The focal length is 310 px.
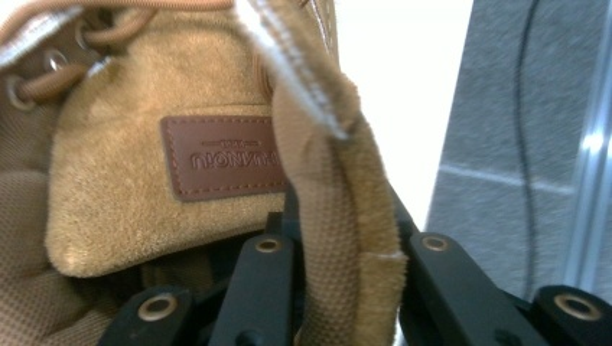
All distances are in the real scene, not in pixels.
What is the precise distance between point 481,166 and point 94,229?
87.2 cm

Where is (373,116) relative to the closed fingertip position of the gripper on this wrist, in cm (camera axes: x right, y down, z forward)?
(3.3, -4.2, 8.1)

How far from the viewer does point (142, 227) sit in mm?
91

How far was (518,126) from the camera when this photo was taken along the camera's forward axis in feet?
2.587

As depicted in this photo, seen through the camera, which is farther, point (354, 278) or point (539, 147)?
point (539, 147)

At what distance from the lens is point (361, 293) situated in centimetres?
6.8

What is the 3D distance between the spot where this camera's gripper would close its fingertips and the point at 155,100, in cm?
7.7

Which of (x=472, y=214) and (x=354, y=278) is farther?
(x=472, y=214)

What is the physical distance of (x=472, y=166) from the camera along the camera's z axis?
79.8 cm

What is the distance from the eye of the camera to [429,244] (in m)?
0.075

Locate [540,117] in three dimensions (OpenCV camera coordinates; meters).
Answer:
(0.591, -0.140, 0.783)

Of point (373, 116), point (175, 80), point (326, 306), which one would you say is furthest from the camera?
point (373, 116)

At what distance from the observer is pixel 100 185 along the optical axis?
11.1cm

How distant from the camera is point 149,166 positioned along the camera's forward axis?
10.8 cm

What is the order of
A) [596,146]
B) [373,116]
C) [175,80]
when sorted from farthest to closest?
[596,146] → [373,116] → [175,80]

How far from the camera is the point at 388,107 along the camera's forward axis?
192 mm

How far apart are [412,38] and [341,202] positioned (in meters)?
0.158

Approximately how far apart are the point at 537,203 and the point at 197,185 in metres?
0.911

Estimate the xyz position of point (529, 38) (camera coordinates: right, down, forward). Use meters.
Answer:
(0.560, -0.338, 0.780)

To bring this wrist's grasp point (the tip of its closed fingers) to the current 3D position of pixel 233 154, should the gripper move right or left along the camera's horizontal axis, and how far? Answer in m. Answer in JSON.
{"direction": "left", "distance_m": 0.034}

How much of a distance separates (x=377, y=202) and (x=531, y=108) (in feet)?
3.023

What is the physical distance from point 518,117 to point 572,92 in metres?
0.139

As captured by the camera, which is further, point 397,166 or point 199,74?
point 397,166

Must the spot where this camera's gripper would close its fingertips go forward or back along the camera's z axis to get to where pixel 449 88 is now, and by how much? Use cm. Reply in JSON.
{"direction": "forward", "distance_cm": 7.5}

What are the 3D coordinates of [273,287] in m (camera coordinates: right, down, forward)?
(-0.006, 0.022, 0.060)

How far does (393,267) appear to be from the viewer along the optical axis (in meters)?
0.068
